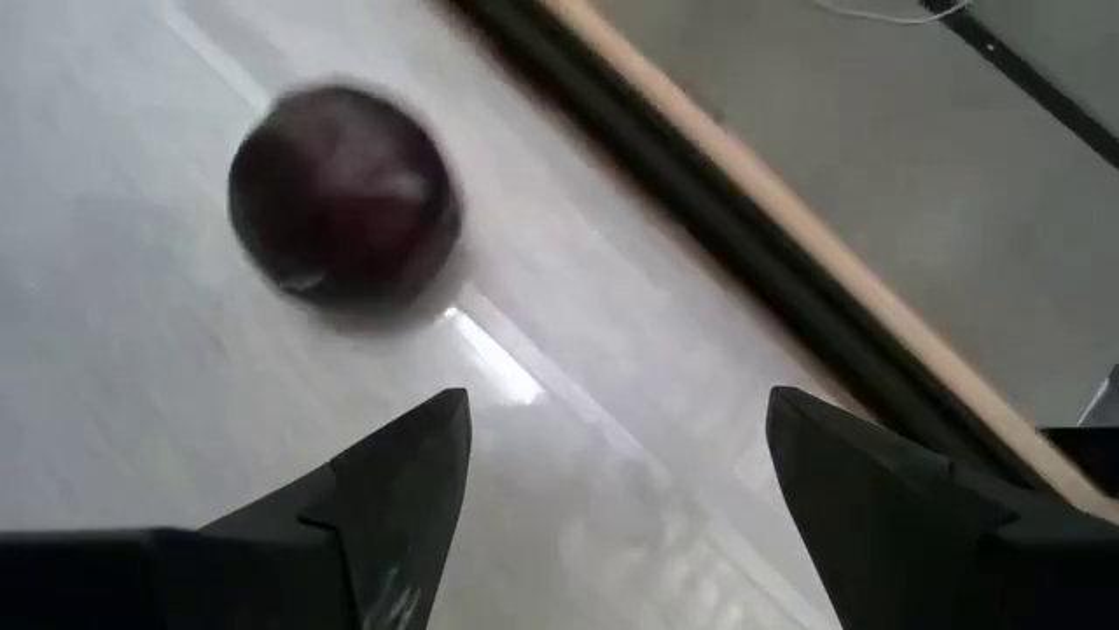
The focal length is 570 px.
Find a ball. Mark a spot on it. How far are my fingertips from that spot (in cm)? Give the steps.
Where the fingertips would meet: pixel (621, 419), depth ≈ 10.9 cm
Ball: pixel (341, 175), depth ≈ 16.3 cm
Forward = object depth - fingertip depth = 16.3 - 10.9 = 5.4 cm
Right of the fingertips ≈ -7.5 cm
Down from the fingertips ≈ -6.1 cm
Total distance = sqrt(forward^2 + right^2 + down^2) = sqrt(5.4^2 + (-7.5)^2 + (-6.1)^2) = 11.1 cm
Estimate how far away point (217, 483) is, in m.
0.191
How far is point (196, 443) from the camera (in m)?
0.192
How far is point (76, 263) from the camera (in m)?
0.200
